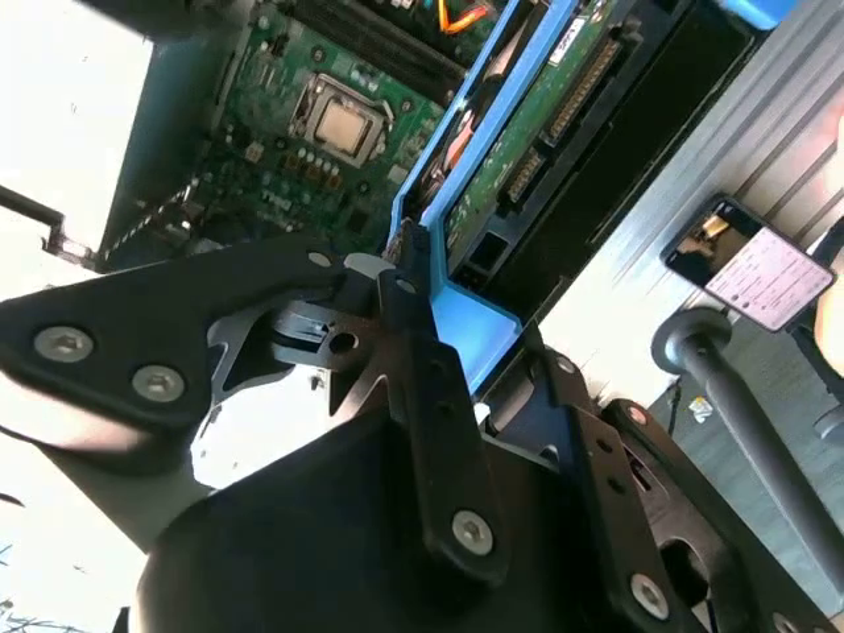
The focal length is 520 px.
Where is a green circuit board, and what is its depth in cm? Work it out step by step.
Pixel: (318, 139)
Edges: (275, 223), (352, 54)
Span in pixels = √((352 - 275)² + (223 - 54)²) = 186 px
Physical span ≈ 15.2 cm
Distance from the camera = focal length · physical span / span in pixels = 520 · 15.2 / 186 = 42.5 cm
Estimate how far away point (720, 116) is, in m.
0.42
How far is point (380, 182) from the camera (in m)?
0.44
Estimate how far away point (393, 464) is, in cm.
7.6
